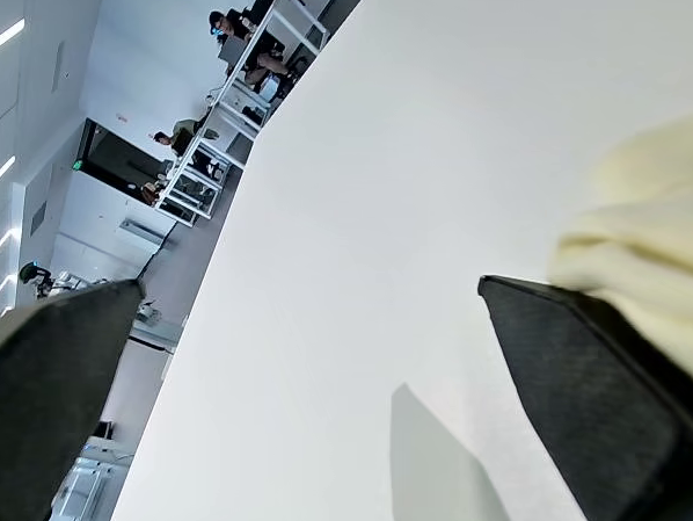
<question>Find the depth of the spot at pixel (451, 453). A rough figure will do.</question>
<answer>4 in</answer>
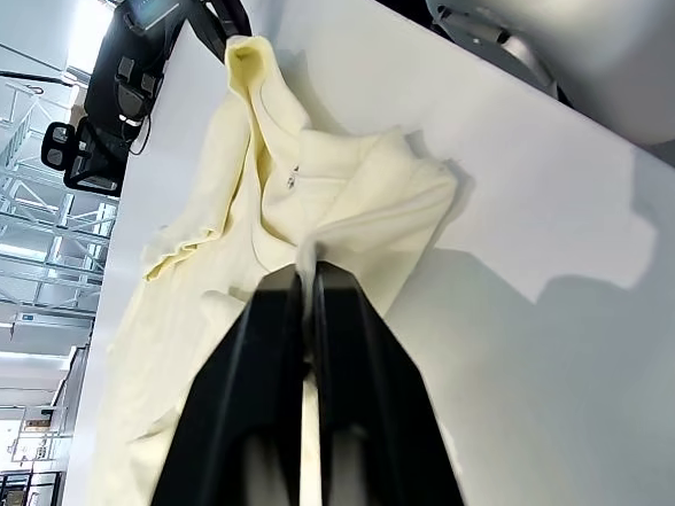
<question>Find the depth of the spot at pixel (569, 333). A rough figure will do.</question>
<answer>3 in</answer>
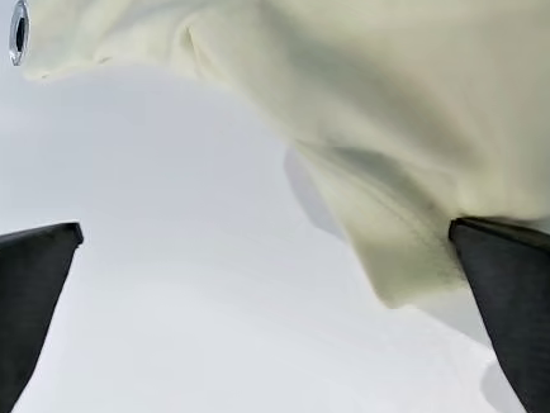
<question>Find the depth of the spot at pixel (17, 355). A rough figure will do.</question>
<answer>3 in</answer>
